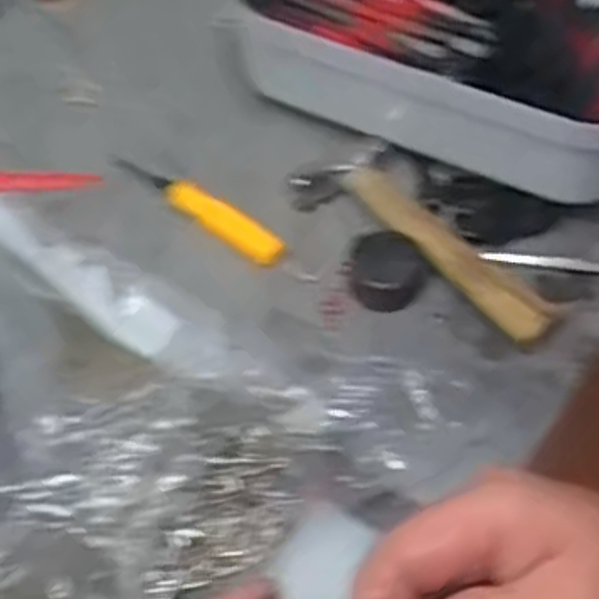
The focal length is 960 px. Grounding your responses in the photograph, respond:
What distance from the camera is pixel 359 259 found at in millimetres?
478

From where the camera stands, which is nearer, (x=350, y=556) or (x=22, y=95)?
(x=350, y=556)

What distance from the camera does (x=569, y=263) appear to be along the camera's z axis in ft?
1.621

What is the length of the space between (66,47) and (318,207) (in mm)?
208

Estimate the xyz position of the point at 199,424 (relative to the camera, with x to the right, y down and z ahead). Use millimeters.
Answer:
(-43, 54, 420)

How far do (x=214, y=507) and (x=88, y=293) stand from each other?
5.48 inches

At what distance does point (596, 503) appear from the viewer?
0.901 feet

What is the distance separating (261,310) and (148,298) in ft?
0.186

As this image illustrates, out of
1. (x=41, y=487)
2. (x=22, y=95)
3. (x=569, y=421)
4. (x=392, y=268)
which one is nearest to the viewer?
(x=41, y=487)

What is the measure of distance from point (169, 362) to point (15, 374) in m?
0.076

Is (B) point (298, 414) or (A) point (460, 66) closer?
(B) point (298, 414)

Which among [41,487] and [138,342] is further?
[138,342]

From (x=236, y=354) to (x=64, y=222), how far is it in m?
0.130

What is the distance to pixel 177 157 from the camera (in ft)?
1.842

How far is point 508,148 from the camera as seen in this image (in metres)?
0.494

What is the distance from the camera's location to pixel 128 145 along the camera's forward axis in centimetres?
57.9

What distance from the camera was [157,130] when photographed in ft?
1.914

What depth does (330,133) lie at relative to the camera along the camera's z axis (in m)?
0.561

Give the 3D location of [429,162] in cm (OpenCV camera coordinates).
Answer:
(7.2, -7.6, 53.1)

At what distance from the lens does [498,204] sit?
0.517 metres

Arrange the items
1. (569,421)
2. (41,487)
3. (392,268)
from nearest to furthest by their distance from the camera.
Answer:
(41,487)
(569,421)
(392,268)

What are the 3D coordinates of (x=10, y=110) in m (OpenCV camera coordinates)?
(-0.179, -0.118, 0.602)

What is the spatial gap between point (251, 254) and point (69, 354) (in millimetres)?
117
